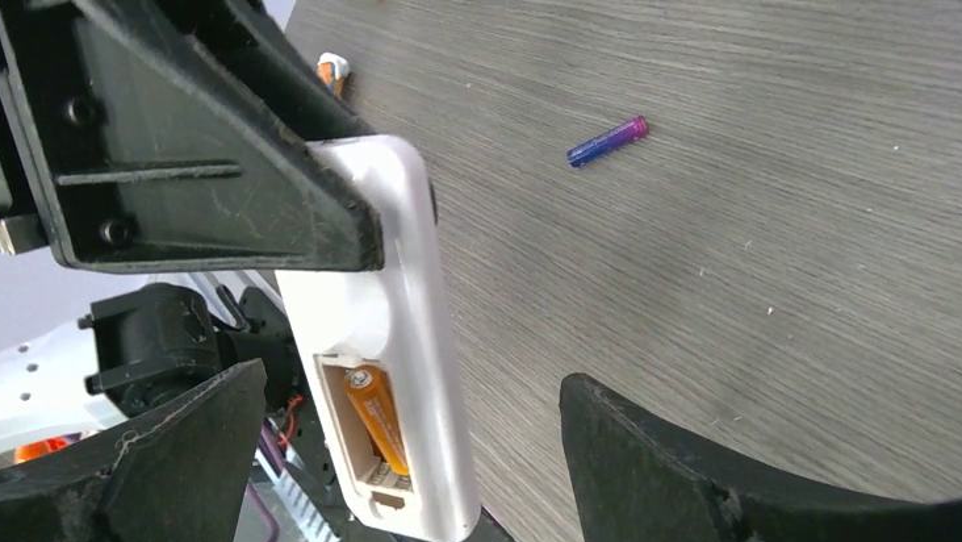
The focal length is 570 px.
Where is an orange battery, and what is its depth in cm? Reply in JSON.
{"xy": [366, 380], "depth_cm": 15.9}
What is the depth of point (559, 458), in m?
0.307
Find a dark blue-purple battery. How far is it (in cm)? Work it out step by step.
Pixel: (632, 130)
Edge pixels: (568, 161), (646, 123)
Apparent span = sqrt((646 - 568)^2 + (161 - 123)^2) = 87 px
Physical span: about 4.4 cm
Depth = focal length * physical span / apparent span = 570 * 4.4 / 87 = 28.8 cm
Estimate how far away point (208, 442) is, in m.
0.113
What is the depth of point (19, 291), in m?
0.601
